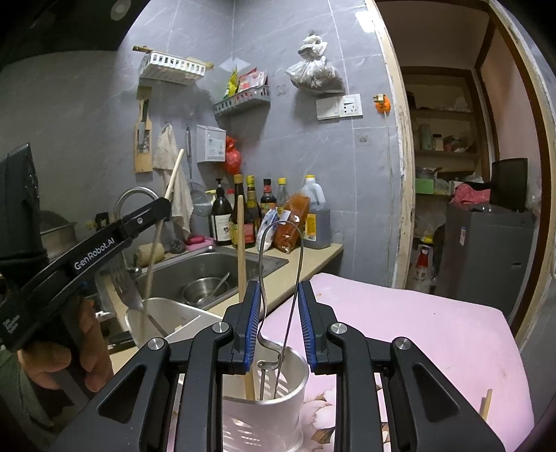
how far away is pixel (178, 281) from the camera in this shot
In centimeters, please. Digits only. 66.9
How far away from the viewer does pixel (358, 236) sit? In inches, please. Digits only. 28.4
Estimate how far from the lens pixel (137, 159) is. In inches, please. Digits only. 23.5
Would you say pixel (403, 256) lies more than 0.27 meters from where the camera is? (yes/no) Yes
